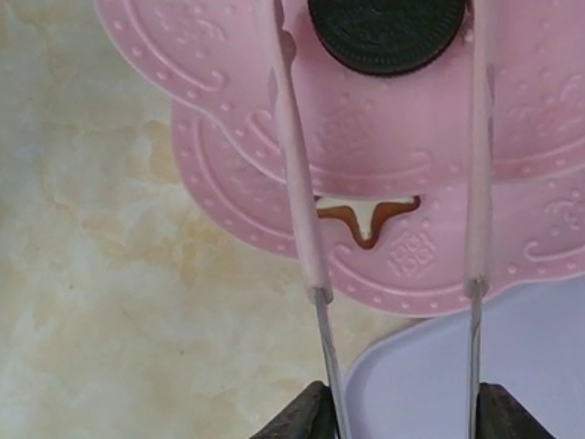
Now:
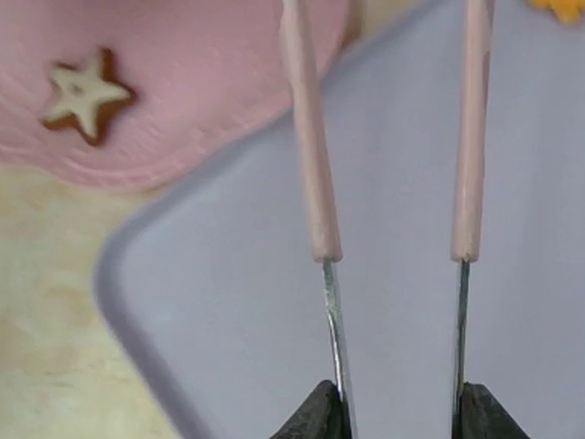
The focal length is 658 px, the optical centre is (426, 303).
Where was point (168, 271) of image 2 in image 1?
[415, 394]
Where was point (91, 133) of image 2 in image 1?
[365, 235]
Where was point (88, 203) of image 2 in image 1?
[338, 299]
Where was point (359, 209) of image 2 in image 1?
out of view
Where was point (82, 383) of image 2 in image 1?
out of view
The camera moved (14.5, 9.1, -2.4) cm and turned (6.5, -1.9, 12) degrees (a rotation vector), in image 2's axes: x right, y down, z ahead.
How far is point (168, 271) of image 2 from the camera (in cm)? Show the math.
Match in image 1: (415, 394)
Lens distortion: small
With the camera's turn undone = (415, 394) rotated by (-6.5, 1.9, -12) degrees = (464, 469)
Shift in x = 464 - 168 = 296 px
Pixels from centre = 464 - 426 = 38 px
Depth = (focal length × move right - pixels from centre × move ahead) / shift = (658 × 14.5 - 38 × (-2.4)) / 296 = (9541 - (-91.2)) / 296 = 9632.2 / 296 = 32.5 cm
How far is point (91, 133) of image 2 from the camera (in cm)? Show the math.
Match in image 1: (365, 235)
Lens distortion: small
With the camera's turn undone = (365, 235) rotated by (-6.5, 1.9, -12) degrees = (382, 321)
Shift in x = 382 - 91 = 291 px
Pixels from centre = 382 - 426 = -44 px
Depth = (focal length × move right - pixels from centre × move ahead) / shift = (658 × 14.5 - (-44) × (-2.4)) / 291 = (9541 - 105.6) / 291 = 9435.4 / 291 = 32.4 cm
